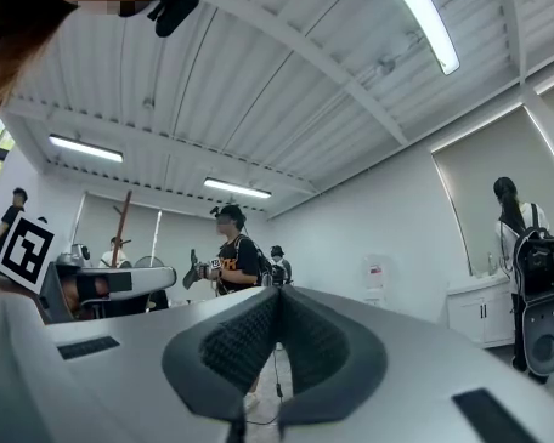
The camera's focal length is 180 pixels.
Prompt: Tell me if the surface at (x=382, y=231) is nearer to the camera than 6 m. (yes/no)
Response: Yes.

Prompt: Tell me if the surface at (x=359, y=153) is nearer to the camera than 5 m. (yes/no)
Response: Yes.

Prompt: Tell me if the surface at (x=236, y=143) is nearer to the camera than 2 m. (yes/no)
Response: No.

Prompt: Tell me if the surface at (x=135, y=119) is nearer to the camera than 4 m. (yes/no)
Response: Yes.

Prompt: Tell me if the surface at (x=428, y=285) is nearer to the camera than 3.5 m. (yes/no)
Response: Yes.

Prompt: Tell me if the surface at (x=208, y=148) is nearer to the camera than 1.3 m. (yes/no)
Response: No.

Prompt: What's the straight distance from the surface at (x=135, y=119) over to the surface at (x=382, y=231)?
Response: 4.09 m.

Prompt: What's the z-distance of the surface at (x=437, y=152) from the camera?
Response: 2.10 m.

